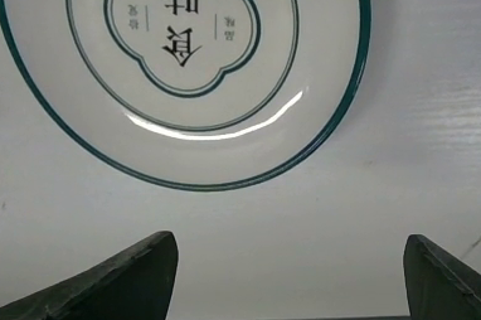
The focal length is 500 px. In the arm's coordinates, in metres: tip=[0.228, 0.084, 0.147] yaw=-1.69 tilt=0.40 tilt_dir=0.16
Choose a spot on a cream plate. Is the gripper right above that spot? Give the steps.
Cream plate: pixel (185, 24)
Where the gripper would land: (319, 104)
Error right in the picture ~ -0.069 m
Error up in the picture ~ 0.040 m
Picture right, in the arm's axes = (cos(yaw), sin(yaw)) = (cos(-1.69), sin(-1.69)) = (-0.119, -0.993)
Picture up, in the arm's axes = (-sin(yaw), cos(yaw)) = (0.993, -0.119)
Move = error right * picture right + error up * picture up = -0.069 * (-0.119, -0.993) + 0.040 * (0.993, -0.119) = (0.048, 0.064) m
New position = tip + move = (0.228, 0.084) + (0.048, 0.064) = (0.276, 0.148) m
Length of the move = sqrt(0.048**2 + 0.064**2) = 0.080 m
Lined up (within 0.02 m)? 0.080 >= 0.02, so no
